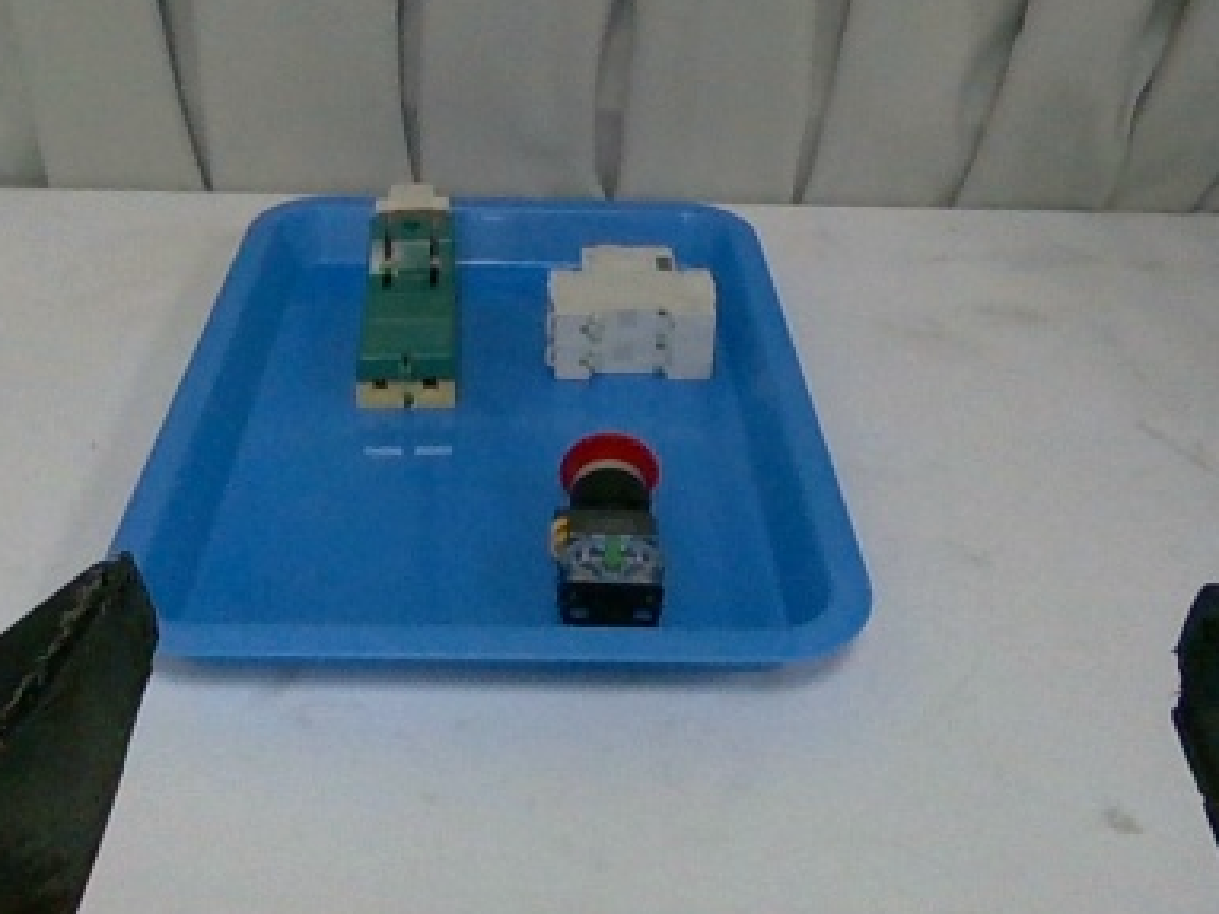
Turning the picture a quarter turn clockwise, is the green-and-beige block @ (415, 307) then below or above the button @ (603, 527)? above
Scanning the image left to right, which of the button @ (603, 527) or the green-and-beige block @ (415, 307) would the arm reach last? the button
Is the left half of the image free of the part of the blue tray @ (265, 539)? no
